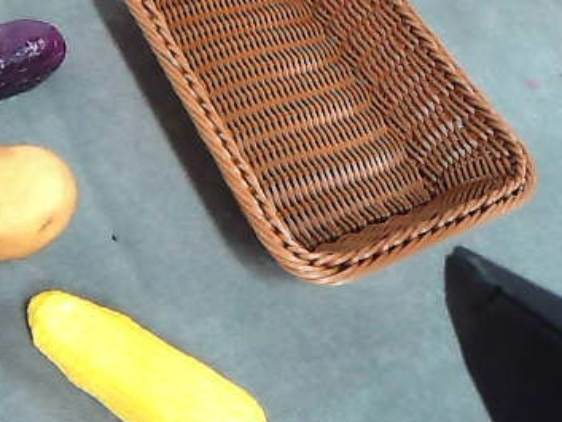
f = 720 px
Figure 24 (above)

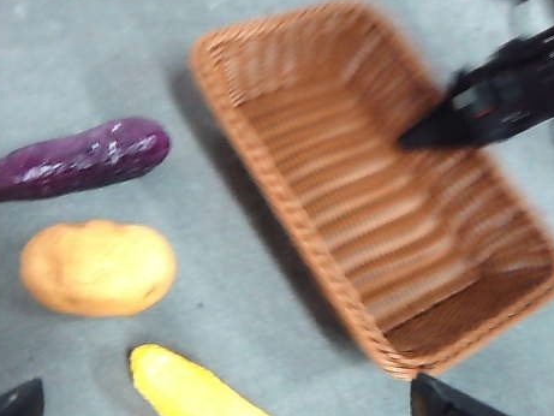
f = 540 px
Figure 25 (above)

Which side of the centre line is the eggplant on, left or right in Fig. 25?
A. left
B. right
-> A
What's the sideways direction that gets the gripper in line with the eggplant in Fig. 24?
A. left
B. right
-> A
